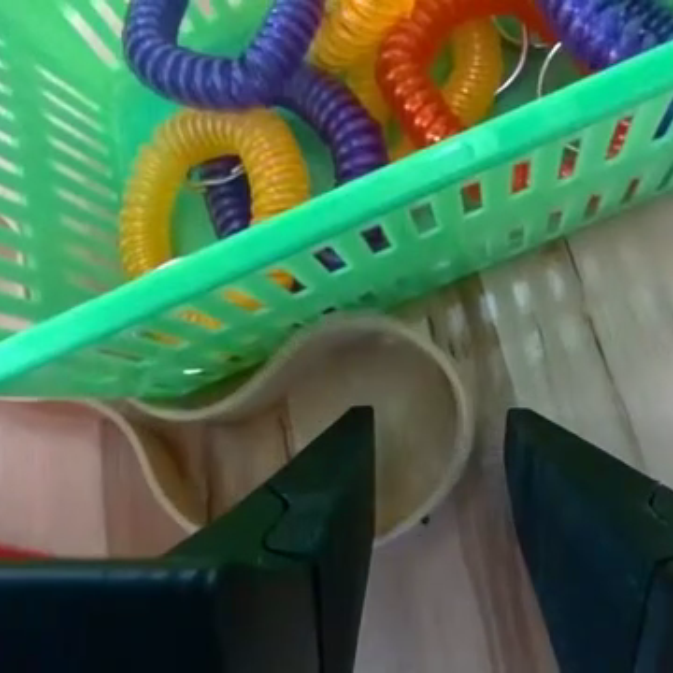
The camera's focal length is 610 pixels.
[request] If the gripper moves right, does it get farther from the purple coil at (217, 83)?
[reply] Yes.
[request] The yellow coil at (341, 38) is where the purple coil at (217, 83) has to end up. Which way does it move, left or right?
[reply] Right.
